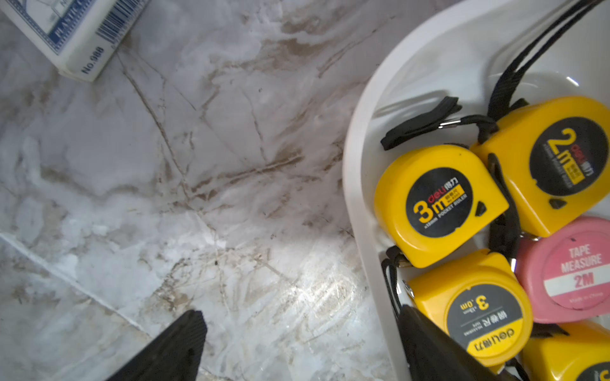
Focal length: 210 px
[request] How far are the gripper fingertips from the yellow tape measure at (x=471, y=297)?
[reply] Around 0.094m, I'd say.
